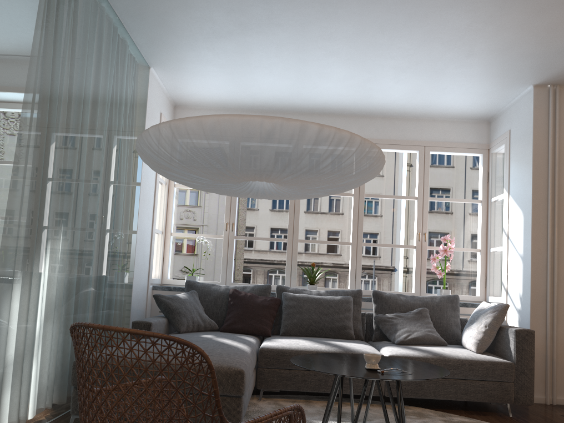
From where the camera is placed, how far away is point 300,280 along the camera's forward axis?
59.8m

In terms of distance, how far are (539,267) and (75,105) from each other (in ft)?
12.7

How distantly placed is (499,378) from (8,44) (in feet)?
12.2

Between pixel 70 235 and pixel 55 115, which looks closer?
pixel 55 115

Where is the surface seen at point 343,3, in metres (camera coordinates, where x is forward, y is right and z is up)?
(3.42, 0.41, 1.39)

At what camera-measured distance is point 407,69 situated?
14.2 ft

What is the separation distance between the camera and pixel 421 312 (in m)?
4.37

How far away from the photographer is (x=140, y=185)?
4.39 meters

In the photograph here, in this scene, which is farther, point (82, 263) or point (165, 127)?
point (82, 263)

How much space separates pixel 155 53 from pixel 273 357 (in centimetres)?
272

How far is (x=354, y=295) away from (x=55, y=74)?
10.0 ft

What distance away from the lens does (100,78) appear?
3437 millimetres

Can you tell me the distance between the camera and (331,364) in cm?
255

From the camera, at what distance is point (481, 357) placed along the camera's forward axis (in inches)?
144

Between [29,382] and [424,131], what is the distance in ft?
14.6

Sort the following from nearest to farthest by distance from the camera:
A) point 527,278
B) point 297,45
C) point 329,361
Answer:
point 329,361, point 297,45, point 527,278

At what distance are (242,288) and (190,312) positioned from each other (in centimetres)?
63

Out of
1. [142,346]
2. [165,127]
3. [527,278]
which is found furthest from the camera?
[527,278]

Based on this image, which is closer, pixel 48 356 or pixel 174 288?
pixel 48 356

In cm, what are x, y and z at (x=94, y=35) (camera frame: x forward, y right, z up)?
(332, -123, 115)

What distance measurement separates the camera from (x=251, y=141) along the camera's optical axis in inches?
92.3

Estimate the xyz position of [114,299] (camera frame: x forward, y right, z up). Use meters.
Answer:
(3.82, -1.32, -0.69)

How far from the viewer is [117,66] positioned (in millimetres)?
3766
